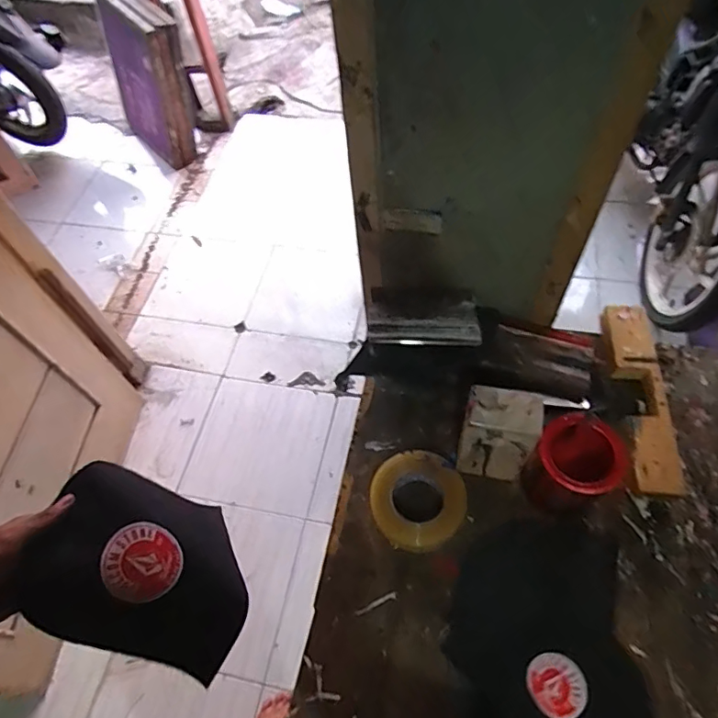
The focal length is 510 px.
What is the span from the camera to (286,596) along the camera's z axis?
53.37 inches

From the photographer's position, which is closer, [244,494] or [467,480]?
[467,480]

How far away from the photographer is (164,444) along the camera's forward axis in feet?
5.322

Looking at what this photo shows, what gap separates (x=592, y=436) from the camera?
747 millimetres

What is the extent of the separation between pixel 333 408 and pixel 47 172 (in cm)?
184.2

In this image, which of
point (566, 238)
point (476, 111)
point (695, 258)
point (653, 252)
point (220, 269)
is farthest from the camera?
point (220, 269)

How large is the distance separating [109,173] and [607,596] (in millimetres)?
2634

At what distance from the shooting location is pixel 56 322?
1.309 m

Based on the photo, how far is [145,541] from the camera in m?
0.501

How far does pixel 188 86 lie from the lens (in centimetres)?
233.0

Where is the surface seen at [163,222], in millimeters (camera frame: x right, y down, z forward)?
(-830, -580, 2187)

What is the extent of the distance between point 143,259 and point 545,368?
5.653 feet

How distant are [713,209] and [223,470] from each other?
1628 millimetres

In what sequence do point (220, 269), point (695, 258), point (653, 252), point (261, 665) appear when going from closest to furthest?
1. point (261, 665)
2. point (695, 258)
3. point (653, 252)
4. point (220, 269)

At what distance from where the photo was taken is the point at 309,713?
0.684 meters

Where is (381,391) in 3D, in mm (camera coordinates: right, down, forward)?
(41, 59, 926)

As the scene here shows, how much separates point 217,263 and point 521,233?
5.159 feet

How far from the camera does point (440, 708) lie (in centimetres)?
67.6

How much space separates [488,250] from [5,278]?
1.024 m

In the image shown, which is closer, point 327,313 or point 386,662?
point 386,662

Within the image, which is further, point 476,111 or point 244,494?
point 244,494

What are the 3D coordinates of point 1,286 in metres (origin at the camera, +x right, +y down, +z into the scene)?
(-0.765, -0.156, 1.100)

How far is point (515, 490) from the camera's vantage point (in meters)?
0.804
